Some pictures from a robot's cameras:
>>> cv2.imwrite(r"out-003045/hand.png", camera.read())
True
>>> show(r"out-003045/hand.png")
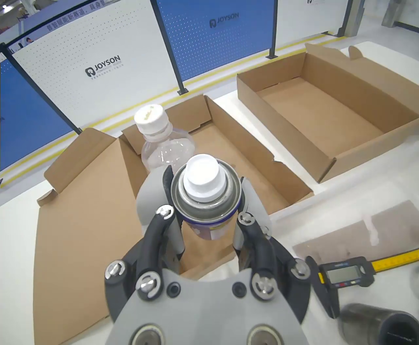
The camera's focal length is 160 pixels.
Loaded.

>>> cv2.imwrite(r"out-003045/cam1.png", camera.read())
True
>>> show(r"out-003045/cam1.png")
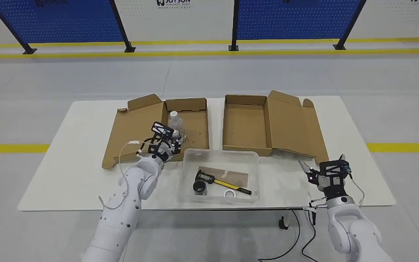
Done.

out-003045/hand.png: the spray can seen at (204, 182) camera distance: 9.0 centimeters
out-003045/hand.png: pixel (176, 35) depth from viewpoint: 171.0 centimeters
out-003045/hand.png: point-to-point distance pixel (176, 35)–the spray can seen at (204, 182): 234.0 centimeters
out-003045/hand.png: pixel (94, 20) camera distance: 134.7 centimeters
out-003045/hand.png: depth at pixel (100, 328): 20.8 centimeters
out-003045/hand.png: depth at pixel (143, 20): 150.1 centimeters
